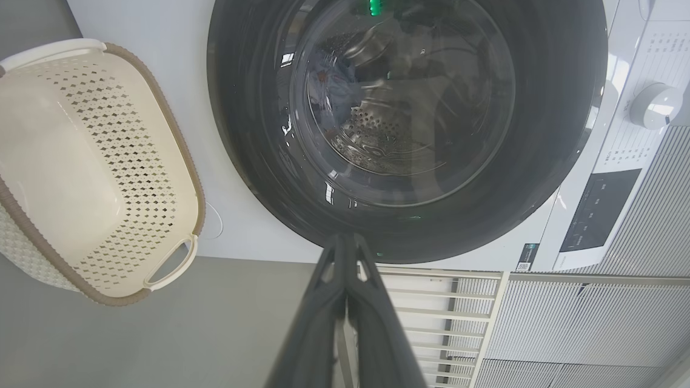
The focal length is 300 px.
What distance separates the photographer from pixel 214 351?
0.714 metres

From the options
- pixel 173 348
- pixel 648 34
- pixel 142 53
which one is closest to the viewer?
pixel 648 34

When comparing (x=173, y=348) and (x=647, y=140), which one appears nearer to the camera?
(x=647, y=140)

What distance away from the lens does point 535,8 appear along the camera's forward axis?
28.1cm

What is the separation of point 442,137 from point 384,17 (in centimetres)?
17.0

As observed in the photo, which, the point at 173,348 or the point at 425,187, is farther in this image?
the point at 173,348

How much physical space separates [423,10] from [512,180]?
239mm

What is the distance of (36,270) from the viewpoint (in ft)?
1.016

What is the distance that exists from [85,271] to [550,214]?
0.653m

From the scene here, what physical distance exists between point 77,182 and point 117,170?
0.176 ft

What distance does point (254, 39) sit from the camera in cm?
33.9

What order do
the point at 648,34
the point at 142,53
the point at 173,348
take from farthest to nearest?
the point at 173,348 > the point at 142,53 > the point at 648,34

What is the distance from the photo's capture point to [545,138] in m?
0.336

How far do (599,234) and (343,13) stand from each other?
1.619 ft

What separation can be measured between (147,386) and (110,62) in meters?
0.530

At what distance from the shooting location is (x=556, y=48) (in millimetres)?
291

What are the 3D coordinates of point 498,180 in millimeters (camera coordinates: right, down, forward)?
(203, -18, 385)

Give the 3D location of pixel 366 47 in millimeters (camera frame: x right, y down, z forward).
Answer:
(28, -191, 381)

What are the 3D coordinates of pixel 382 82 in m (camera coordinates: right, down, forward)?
(0.051, -0.149, 0.391)

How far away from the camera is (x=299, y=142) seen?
428 mm

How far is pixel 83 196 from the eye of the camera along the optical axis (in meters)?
0.426

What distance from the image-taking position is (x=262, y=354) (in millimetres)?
958
